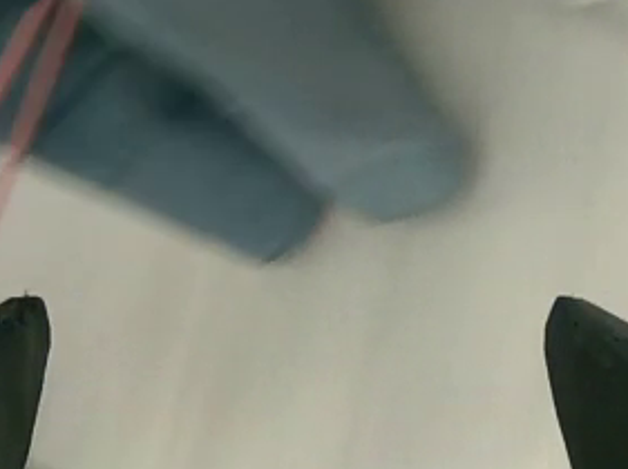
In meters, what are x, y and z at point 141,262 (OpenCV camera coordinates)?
(-0.133, 0.021, 0.676)

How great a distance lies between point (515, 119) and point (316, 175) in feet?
0.510

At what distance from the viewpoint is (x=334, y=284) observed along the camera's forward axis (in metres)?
0.590

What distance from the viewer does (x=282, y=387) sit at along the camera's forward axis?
0.593 meters

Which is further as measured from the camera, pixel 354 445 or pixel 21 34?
pixel 354 445

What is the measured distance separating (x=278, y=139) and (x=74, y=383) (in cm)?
34.7

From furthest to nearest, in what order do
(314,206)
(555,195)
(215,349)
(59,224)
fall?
(59,224)
(215,349)
(314,206)
(555,195)

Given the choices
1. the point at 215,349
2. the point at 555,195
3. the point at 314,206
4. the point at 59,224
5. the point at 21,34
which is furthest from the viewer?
the point at 59,224

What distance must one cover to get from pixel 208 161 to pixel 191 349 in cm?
19.4

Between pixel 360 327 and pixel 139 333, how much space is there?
0.605ft

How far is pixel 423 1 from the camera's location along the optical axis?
605 millimetres

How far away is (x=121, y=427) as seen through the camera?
0.650 meters

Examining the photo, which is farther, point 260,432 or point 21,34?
point 260,432

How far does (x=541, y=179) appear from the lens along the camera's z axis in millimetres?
536

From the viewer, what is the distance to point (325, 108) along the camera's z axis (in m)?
0.412

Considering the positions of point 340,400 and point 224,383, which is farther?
point 224,383

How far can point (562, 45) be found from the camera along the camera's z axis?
54.8 cm

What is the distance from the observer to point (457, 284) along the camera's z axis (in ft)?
1.798

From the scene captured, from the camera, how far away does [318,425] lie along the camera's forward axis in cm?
57.3

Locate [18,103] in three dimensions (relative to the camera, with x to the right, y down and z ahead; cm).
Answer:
(-13.1, -5.8, 38.6)

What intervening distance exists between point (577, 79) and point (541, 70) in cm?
2.4

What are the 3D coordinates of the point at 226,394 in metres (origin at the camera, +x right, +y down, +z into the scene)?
(-0.061, 0.111, 0.613)

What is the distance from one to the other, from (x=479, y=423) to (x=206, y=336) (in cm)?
21.0
